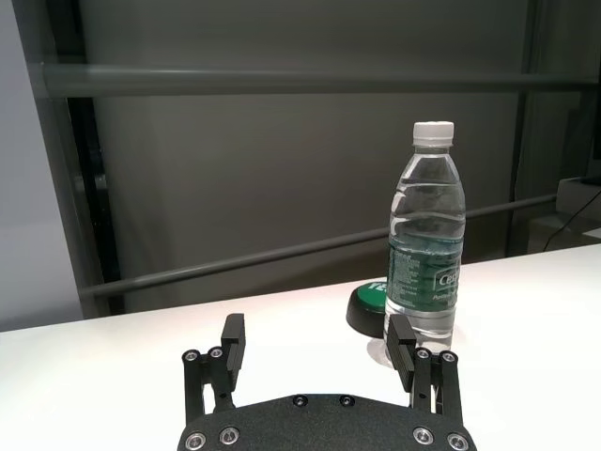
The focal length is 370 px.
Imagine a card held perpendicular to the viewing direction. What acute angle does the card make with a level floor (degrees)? 74
